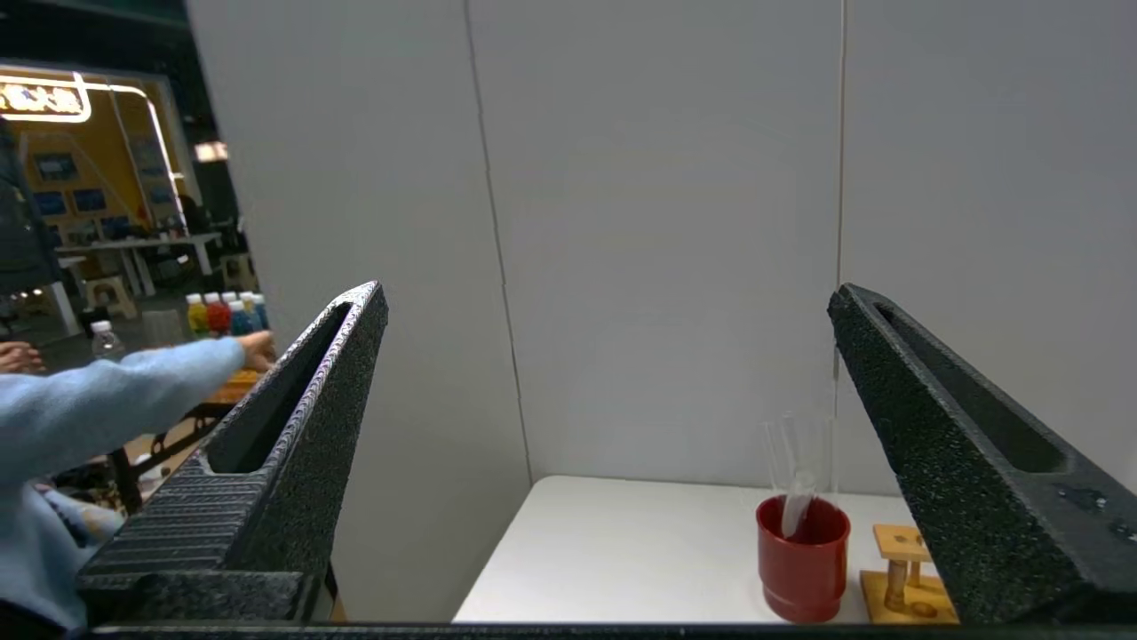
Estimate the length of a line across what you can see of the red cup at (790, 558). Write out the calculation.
True size: about 7.4 cm
Edges: (759, 556), (845, 562)
Size in the image = sqrt((845 - 759)^2 + (562 - 556)^2) = 86 px
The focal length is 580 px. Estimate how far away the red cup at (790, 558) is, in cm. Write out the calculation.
Depth = focal length * true size / size in the image = 580 * 7.4 / 86 = 49.9 cm
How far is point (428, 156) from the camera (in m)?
0.723
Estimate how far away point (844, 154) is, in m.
0.588
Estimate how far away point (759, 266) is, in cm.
65.0
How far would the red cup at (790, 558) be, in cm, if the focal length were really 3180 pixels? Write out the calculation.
Depth = focal length * true size / size in the image = 3180 * 7.4 / 86 = 273.6 cm
